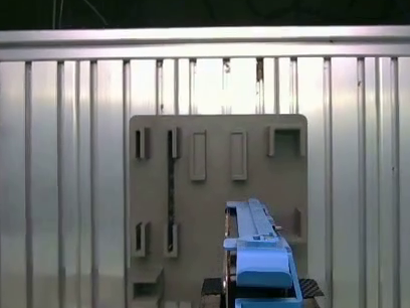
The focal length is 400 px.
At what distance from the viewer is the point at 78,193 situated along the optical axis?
48.9 centimetres

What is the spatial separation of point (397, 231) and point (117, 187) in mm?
336

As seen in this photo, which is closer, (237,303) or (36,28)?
(237,303)

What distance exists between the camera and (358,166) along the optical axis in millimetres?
460

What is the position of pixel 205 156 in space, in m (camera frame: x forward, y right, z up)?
(0.460, 0.001, -0.003)

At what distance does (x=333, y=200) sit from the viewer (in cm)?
46.3

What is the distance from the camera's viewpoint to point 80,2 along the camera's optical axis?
1.340m

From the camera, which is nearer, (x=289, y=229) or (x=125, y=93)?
(x=289, y=229)

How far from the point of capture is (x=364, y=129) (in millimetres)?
460

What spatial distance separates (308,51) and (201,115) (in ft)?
0.486

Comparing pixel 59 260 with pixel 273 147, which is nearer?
pixel 273 147

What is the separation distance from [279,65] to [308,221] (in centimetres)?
18.6

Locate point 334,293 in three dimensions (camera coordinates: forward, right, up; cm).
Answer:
(46.4, 15.4, -16.4)

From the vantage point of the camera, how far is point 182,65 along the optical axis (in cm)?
47.5

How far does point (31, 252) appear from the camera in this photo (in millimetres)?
499

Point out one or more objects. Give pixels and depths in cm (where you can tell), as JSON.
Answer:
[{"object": "grey fixture plate", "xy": [213, 198], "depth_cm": 46.6}, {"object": "disk", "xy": [258, 234]}]

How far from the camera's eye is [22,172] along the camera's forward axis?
49.3 centimetres

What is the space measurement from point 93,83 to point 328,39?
28.9 cm
